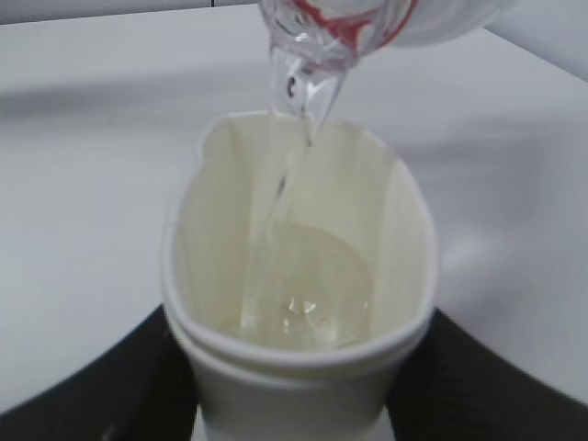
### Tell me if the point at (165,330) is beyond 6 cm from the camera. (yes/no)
yes

